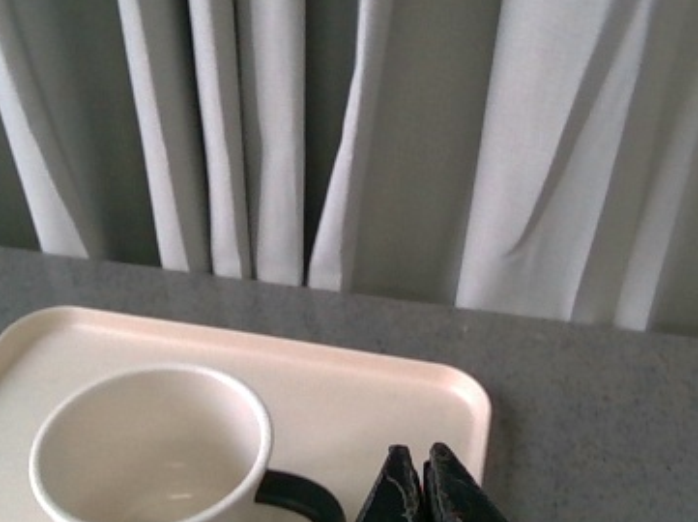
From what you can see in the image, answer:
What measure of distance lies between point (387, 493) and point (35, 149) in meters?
0.507

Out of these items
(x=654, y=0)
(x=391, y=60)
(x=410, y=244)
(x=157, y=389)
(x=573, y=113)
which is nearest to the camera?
(x=157, y=389)

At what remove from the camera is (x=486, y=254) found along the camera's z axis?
49.6cm

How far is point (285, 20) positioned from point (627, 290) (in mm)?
272

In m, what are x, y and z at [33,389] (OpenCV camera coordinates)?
(-0.190, 0.078, 0.461)

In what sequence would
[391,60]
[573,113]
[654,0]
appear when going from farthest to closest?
[391,60] → [573,113] → [654,0]

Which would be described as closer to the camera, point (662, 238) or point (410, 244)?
point (662, 238)

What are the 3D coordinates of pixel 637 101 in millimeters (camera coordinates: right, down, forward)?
(153, -84, 409)

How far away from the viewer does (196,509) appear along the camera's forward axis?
0.379 metres

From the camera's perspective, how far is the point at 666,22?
382mm

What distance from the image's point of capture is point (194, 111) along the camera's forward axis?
0.503 meters

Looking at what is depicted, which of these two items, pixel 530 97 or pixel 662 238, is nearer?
pixel 530 97

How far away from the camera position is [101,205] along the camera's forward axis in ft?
1.896

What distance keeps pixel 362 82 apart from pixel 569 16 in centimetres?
11.8

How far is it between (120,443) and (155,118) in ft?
0.738

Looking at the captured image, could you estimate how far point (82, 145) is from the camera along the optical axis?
0.548 meters

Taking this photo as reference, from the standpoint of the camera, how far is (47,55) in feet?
1.654

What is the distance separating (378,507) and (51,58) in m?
0.494

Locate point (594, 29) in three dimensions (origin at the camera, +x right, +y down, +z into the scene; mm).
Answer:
(120, -113, 380)

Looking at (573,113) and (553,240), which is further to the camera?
(553,240)

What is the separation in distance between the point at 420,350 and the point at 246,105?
190mm

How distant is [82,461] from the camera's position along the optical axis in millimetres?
331

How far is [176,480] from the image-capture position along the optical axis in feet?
1.236
